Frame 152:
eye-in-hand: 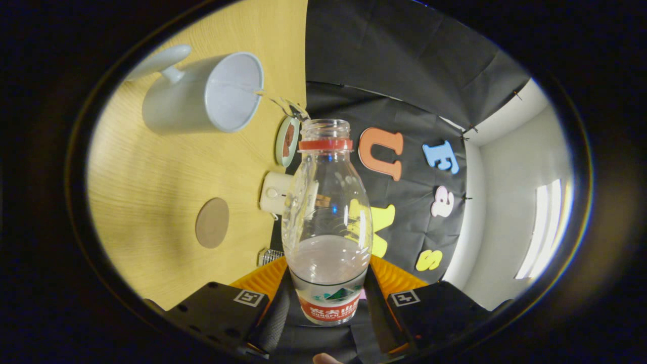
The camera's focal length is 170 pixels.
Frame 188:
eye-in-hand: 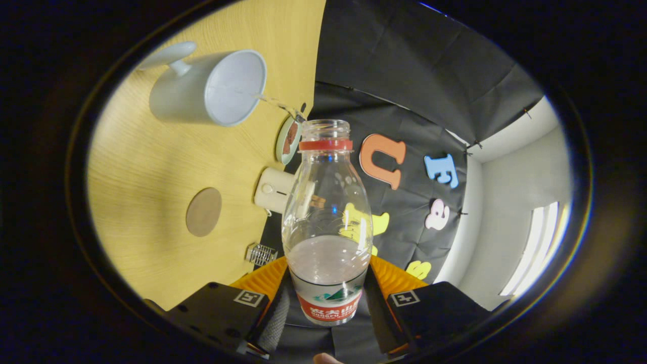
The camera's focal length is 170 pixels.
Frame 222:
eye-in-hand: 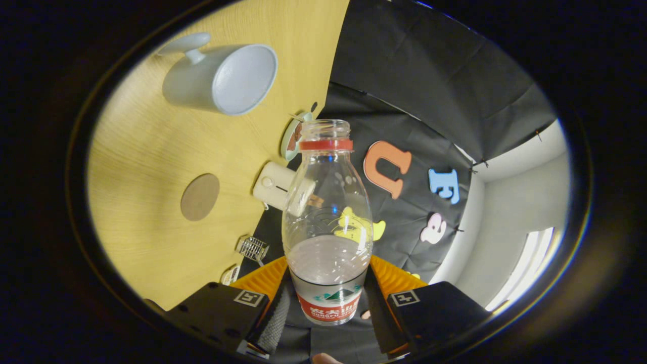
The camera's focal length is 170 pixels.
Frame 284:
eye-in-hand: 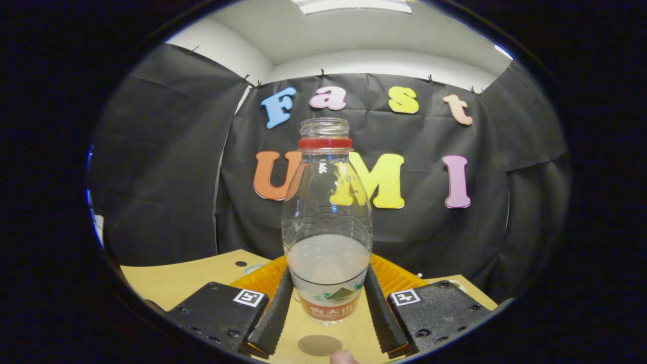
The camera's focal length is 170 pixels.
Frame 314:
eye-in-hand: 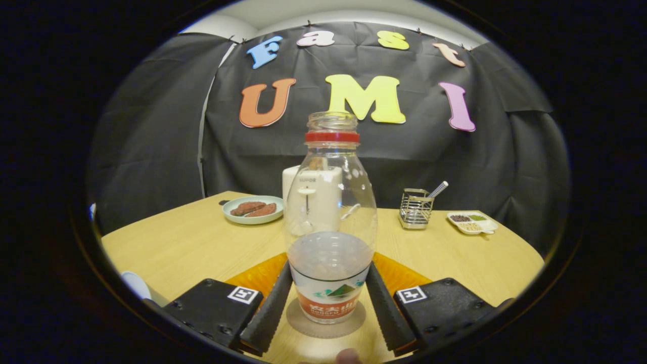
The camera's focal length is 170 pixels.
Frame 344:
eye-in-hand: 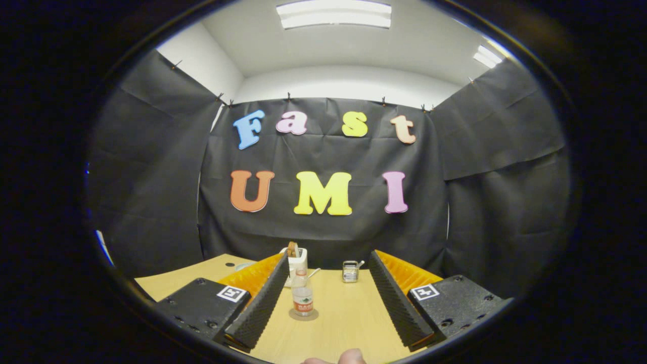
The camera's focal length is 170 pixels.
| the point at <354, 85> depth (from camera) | 161.6 cm |
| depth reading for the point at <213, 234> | 96.4 cm |
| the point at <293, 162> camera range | 106.2 cm |
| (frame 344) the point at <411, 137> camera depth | 108.7 cm |
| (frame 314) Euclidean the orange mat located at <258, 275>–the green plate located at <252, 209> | 42.4 cm |
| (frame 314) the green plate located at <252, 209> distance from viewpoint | 47.4 cm |
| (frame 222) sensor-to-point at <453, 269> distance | 131.0 cm |
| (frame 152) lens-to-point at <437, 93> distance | 79.5 cm |
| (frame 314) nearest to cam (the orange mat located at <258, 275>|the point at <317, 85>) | The orange mat located at <258, 275> |
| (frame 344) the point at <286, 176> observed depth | 103.9 cm |
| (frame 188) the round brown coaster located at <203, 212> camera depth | 26.3 cm |
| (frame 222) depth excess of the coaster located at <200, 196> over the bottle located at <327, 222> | 17.3 cm |
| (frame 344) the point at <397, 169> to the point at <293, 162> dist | 69.0 cm |
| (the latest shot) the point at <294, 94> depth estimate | 122.5 cm |
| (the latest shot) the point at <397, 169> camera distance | 103.1 cm |
